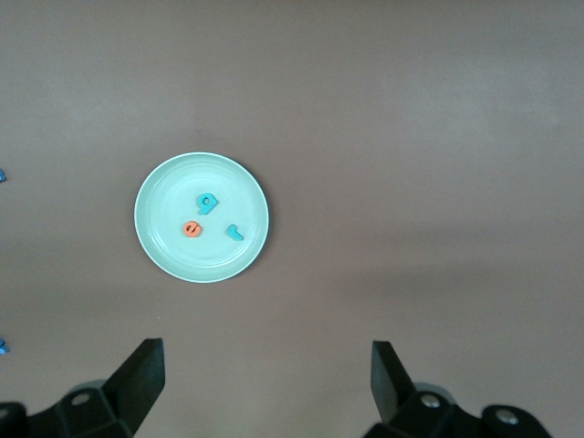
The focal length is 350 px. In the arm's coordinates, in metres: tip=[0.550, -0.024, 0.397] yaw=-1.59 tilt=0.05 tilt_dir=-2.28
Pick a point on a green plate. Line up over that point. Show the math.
Green plate: at (165, 197)
Going straight down, the gripper lands at: (274, 220)
Error right in the image ≈ -0.164 m
Error up in the image ≈ 0.040 m
Image right, in the arm's axes = (cos(yaw), sin(yaw)) = (cos(-1.59), sin(-1.59)) = (-0.019, -1.000)
Image up, in the arm's axes = (-sin(yaw), cos(yaw)) = (1.000, -0.019)
Move = error right × image right + error up × image up = -0.164 × (-0.019, -1.000) + 0.040 × (1.000, -0.019) = (0.043, 0.163) m
Target = tip + move = (0.550, -0.024) + (0.043, 0.163) = (0.593, 0.139) m
Length of the move = √(0.043² + 0.163²) = 0.169 m
Lined up to begin with (within 0.02 m)? 0.169 ≥ 0.02, so no
